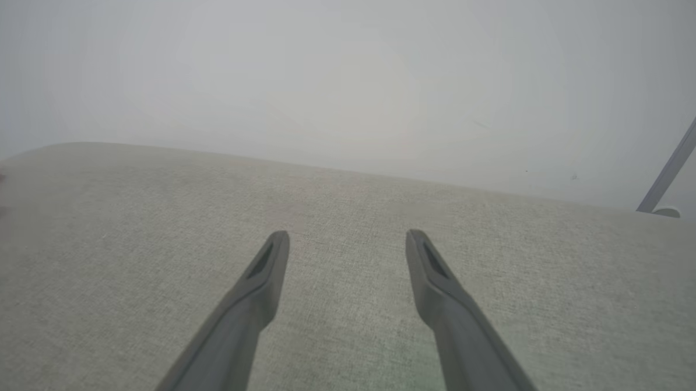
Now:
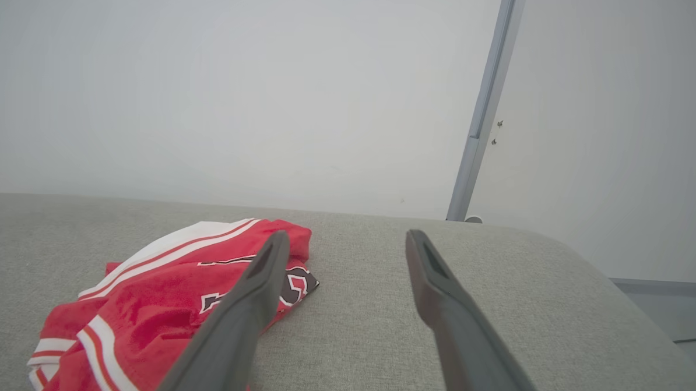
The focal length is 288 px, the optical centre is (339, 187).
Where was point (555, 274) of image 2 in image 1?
out of view
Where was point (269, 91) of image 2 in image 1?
[401, 11]
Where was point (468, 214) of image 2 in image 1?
[660, 204]
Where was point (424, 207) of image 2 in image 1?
[608, 189]
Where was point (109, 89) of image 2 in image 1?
[203, 21]
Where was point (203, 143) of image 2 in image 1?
[308, 89]
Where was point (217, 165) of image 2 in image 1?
[322, 117]
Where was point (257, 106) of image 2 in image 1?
[381, 35]
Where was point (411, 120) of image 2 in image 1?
[623, 53]
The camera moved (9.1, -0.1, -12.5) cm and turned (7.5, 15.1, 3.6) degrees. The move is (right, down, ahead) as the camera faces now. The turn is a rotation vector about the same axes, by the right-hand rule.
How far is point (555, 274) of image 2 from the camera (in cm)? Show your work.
Match in image 1: out of view, so can't triangulate
Depth ≈ 34.1 cm
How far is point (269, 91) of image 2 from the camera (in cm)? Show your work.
Match in image 1: (401, 11)
Lens distortion: small
Corrected for the turn = (401, 11) rotated by (-7.5, -15.1, -3.6) degrees = (313, 61)
Shift in x = 313 - 269 = 44 px
Pixels from centre = 313 - 339 = -26 px
Depth = (focal length · move right - pixels from centre · move ahead) / shift = (288 · 9.1 - (-26) · (-12.5)) / 44 = (2620.8 - 325) / 44 = 2295.8 / 44 = 52.2 cm
